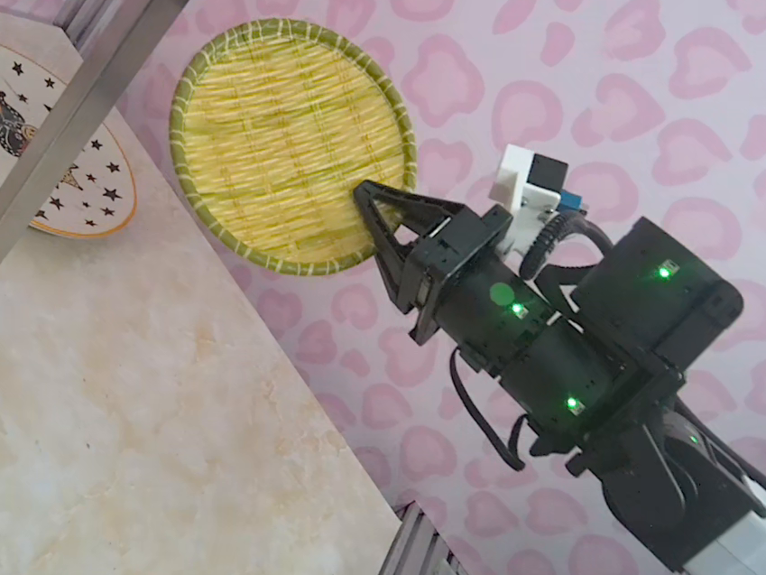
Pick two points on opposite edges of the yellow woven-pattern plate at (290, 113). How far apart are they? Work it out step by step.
Actual size ≈ 17.2 cm
Edge pixels: (225, 243), (354, 45)
Apparent size = √((354 - 225)² + (243 - 45)²) = 236 px
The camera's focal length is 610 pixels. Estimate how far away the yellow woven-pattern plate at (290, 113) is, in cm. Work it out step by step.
Depth = focal length · actual size / apparent size = 610 · 17.2 / 236 = 44.5 cm
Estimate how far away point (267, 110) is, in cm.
42.9
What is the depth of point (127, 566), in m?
0.415
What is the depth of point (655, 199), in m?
0.609
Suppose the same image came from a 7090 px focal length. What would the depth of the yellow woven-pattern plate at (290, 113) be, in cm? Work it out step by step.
Depth = focal length · actual size / apparent size = 7090 · 17.2 / 236 = 516.7 cm
